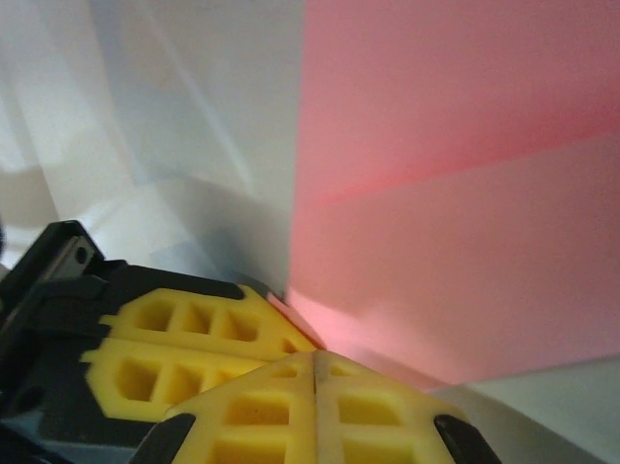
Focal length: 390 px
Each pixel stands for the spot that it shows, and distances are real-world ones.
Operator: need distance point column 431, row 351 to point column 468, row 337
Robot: Roughly 1.1cm
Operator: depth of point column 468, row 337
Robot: Roughly 7.6cm
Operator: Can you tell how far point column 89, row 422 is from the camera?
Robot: Roughly 8.6cm
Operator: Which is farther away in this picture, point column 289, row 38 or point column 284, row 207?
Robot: Point column 284, row 207
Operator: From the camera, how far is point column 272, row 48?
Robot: Roughly 9.3cm
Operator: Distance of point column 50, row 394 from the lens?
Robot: Roughly 9.0cm
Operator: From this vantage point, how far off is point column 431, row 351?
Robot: Roughly 8.5cm
